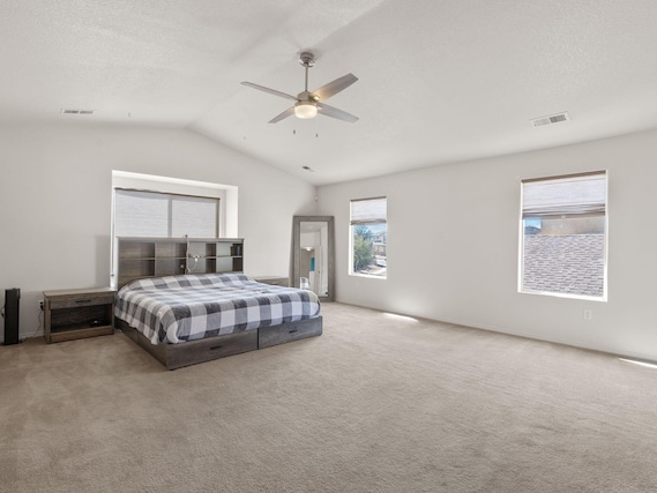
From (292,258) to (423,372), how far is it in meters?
4.34

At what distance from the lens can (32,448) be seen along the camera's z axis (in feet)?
7.00

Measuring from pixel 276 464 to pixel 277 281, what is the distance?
4.58 meters

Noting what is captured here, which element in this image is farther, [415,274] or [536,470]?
[415,274]

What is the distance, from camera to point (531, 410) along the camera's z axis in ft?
9.16

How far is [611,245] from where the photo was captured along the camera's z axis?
427cm

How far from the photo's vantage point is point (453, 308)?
5.66 metres

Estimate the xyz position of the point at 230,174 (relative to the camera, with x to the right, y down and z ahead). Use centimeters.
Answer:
(-176, -128, 647)

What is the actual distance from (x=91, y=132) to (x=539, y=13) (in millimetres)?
5398

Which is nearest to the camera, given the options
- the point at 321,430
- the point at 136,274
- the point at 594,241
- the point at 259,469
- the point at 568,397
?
the point at 259,469

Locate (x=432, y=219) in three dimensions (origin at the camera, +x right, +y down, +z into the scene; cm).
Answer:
(167, -43, 593)

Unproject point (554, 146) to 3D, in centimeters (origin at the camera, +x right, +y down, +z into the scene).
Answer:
(283, -126, 465)

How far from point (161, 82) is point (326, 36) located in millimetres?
1848

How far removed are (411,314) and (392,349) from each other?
79.8 inches

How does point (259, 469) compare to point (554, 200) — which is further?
point (554, 200)

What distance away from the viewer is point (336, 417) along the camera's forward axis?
8.63ft

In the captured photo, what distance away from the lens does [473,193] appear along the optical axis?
17.8 ft

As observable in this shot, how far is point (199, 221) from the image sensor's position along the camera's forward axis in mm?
6488

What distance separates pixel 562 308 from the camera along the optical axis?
4.61 m

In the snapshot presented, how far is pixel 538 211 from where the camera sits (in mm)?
4886

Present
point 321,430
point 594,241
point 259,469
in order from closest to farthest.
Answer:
point 259,469, point 321,430, point 594,241

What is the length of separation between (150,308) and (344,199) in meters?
4.44

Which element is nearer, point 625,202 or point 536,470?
point 536,470
